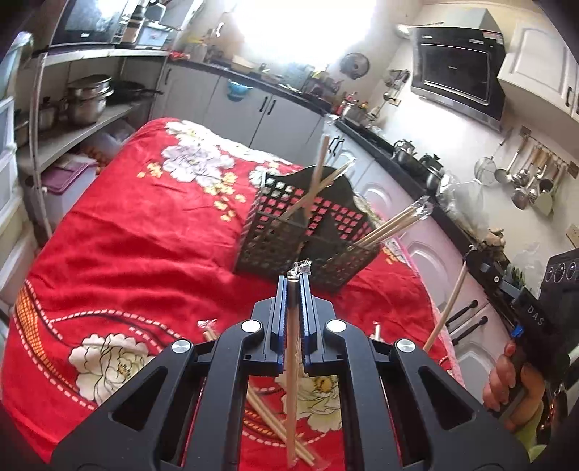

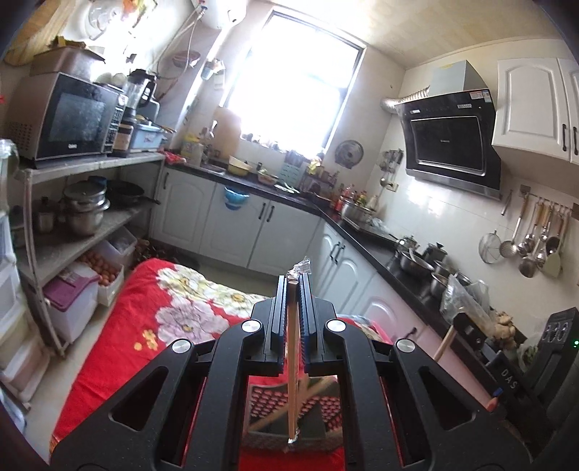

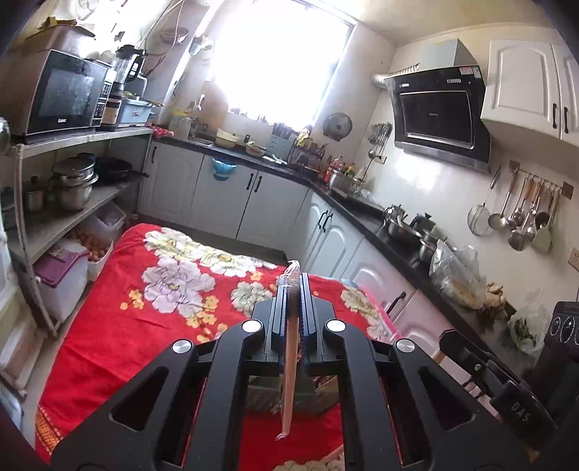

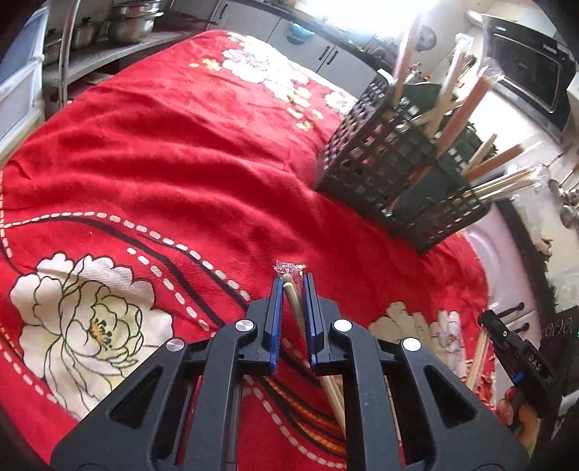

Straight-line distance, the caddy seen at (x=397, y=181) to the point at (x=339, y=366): 6.7 in.
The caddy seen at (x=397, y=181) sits 7.2 in from the camera.
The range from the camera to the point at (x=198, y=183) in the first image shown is 15.5 in.
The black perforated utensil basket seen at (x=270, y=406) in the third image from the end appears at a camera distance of 10.1 in.
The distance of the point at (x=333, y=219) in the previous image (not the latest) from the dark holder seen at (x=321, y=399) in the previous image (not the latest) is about 42.9 in.
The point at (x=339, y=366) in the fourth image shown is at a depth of 2.5 in.
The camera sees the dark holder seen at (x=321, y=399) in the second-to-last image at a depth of 9.6 in.
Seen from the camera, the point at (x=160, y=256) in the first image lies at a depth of 9.7 in.
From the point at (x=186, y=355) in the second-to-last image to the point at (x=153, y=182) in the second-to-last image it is 66.6 in.
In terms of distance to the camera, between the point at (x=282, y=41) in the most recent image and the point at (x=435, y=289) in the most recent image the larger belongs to the point at (x=282, y=41) in the most recent image.
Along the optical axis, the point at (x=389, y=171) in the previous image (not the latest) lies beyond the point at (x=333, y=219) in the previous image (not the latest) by 15.8 in.
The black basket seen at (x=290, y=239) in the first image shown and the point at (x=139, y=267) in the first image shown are 7.4 in apart.
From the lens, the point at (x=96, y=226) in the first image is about 8.5 in away.
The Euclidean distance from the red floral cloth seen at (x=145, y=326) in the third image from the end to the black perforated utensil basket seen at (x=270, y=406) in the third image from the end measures 11.6 in.
